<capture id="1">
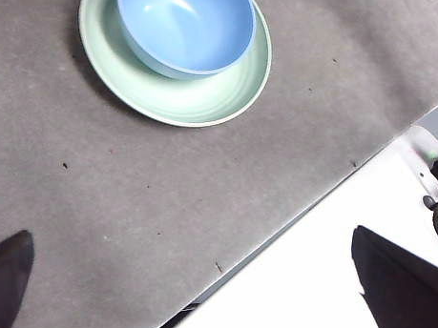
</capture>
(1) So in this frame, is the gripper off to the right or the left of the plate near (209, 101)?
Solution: left
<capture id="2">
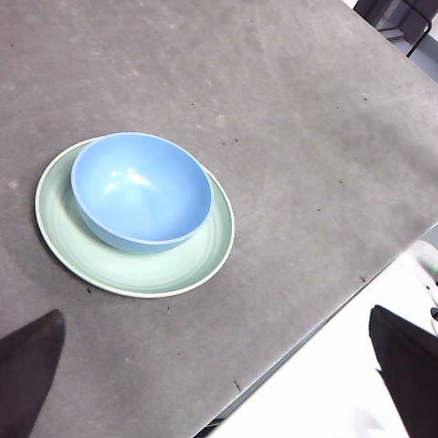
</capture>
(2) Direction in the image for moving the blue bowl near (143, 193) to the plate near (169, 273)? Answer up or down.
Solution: down
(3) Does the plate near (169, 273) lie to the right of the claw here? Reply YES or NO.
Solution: NO
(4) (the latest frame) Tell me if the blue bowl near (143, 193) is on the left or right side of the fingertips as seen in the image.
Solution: left
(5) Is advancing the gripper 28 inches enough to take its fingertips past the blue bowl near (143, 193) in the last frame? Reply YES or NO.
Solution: YES
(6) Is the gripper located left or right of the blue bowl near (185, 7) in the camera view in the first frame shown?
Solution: right
